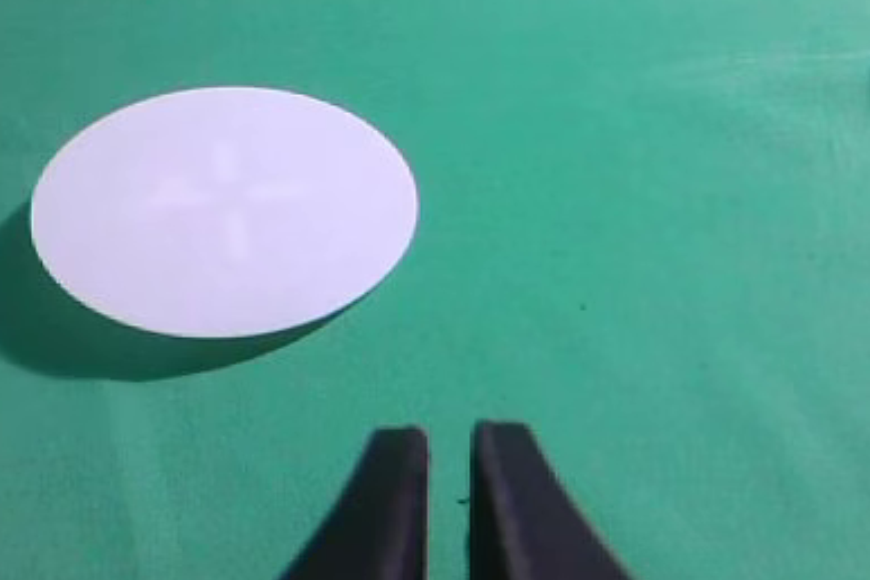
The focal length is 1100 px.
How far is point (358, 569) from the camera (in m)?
0.09
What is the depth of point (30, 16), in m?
0.47
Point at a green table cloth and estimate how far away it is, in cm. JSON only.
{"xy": [805, 291], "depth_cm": 30.7}
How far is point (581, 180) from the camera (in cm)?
35.3
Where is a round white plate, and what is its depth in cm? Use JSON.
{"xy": [212, 212], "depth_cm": 34.3}
